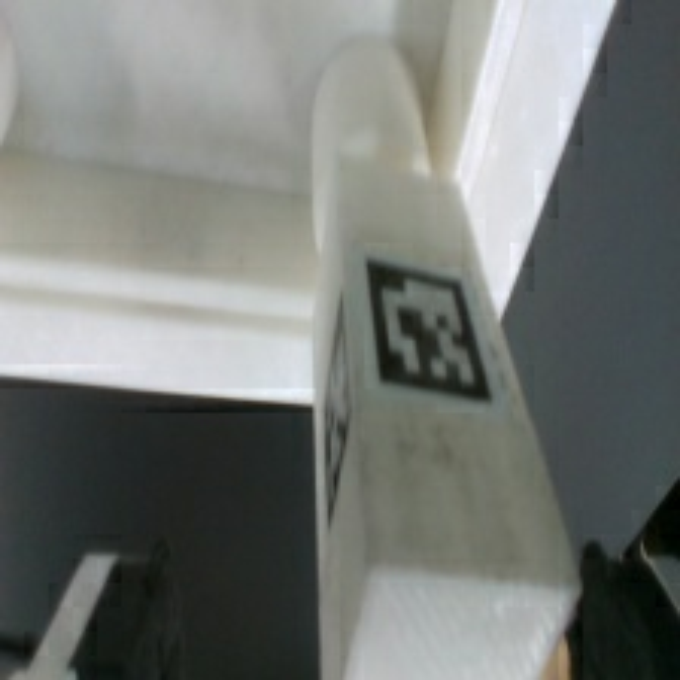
Q1. What distance is the point at column 132, row 241 from the camera at?
A1. 139mm

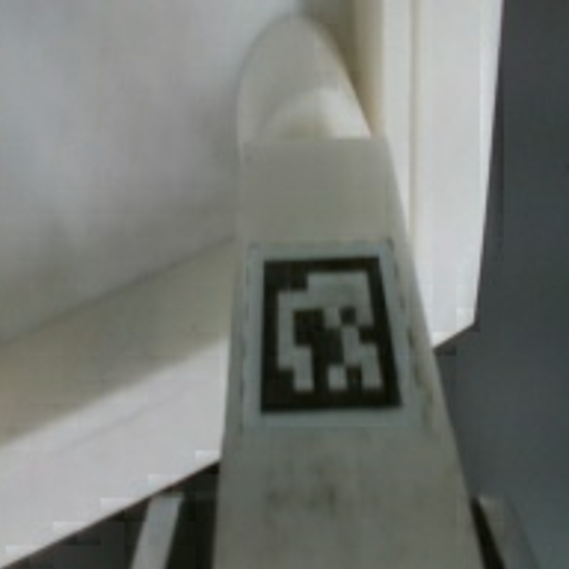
Q2. What distance is the point at column 454, row 398 from the camera at?
A2. 201mm

